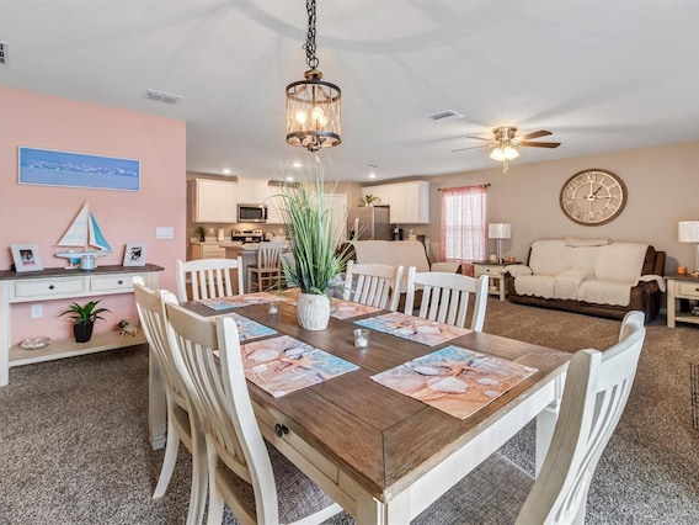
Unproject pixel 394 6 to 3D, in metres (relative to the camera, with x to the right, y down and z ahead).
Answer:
(0.23, -1.31, 1.90)

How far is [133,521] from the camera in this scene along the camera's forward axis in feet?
4.76

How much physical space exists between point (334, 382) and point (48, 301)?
3356 mm

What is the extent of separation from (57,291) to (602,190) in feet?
21.8

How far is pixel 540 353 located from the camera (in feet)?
4.45

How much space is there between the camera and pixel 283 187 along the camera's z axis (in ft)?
5.29

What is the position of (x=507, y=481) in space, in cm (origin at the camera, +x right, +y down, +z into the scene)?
(48, 66, 112)

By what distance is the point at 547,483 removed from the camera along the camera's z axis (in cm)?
72

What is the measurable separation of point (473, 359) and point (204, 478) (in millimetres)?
1034

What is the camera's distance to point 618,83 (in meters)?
2.87

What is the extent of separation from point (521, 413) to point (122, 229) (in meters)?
3.66

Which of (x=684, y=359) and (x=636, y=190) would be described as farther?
(x=636, y=190)

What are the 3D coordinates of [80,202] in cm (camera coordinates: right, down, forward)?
(-242, -54, 327)

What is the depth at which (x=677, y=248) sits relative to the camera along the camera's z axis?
4.90 metres

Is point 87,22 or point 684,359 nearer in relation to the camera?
point 87,22

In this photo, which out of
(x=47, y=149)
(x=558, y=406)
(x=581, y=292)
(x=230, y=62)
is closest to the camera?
(x=558, y=406)

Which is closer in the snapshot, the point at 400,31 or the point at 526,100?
the point at 400,31

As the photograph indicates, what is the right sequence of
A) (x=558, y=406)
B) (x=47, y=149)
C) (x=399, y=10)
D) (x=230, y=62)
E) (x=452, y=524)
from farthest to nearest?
(x=47, y=149), (x=230, y=62), (x=399, y=10), (x=558, y=406), (x=452, y=524)

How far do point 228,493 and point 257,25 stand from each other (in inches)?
88.5

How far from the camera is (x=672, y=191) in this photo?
488 centimetres

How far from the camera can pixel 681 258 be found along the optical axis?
487 cm

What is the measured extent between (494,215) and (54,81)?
20.6 feet

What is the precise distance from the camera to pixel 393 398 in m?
1.01
